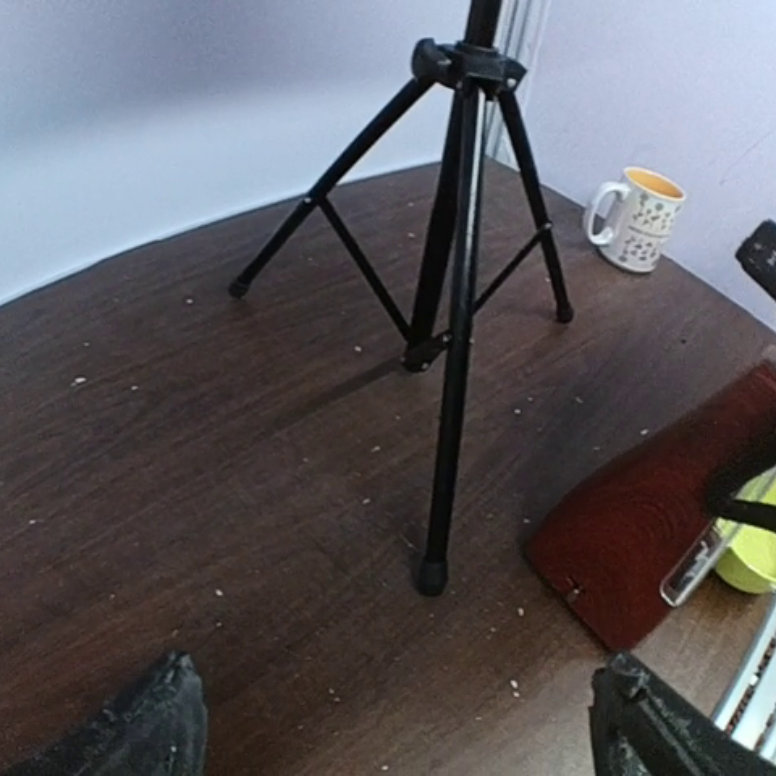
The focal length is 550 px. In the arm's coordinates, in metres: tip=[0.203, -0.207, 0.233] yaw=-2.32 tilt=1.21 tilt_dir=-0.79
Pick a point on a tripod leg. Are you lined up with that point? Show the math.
Tripod leg: at (408, 96)
Spot straight below the gripper: below the image
Error right in the image ≈ 0.004 m
Error up in the image ≈ 0.332 m
Image right, in the arm's axes = (cos(yaw), sin(yaw)) = (cos(-2.32), sin(-2.32)) = (-0.681, -0.732)
Image up, in the arm's axes = (-sin(yaw), cos(yaw)) = (0.732, -0.681)
Move = error right × image right + error up × image up = 0.004 × (-0.681, -0.732) + 0.332 × (0.732, -0.681) = (0.240, -0.229) m
Goal = tip + move = (0.203, -0.207) + (0.240, -0.229) = (0.443, -0.436) m
Distance to move = √(0.240² + (-0.229)²) = 0.332 m
Lined up (within 0.02 m)? 0.332 ≥ 0.02, so no
